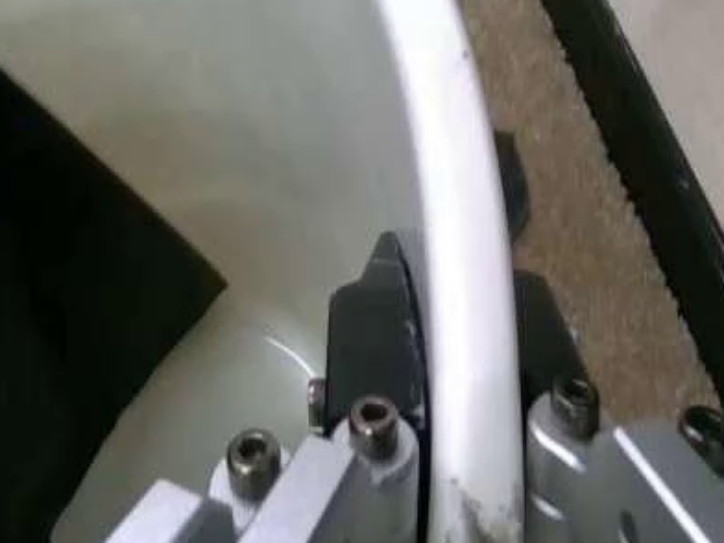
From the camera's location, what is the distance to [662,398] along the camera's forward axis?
32.8 centimetres

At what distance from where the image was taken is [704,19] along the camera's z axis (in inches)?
10.62

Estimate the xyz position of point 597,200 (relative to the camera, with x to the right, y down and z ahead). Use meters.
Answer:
(0.141, -0.032, 0.361)

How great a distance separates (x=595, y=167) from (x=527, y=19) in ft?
0.297

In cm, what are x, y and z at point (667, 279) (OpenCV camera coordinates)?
(17.3, 0.3, 34.1)

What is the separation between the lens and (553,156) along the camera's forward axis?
1.218 feet

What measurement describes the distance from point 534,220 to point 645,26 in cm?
9.9

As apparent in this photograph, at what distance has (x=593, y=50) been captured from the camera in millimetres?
358

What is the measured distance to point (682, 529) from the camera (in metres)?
0.068

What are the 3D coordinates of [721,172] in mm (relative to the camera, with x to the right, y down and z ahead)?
(172, -36, 287)

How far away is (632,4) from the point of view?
31.6 cm

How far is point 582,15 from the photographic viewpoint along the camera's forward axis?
35.9cm

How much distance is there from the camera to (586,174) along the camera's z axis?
1.200 ft

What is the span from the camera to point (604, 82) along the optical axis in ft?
1.164

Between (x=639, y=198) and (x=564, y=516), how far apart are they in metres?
0.297

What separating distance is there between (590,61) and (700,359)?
144 millimetres

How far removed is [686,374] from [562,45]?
171 millimetres
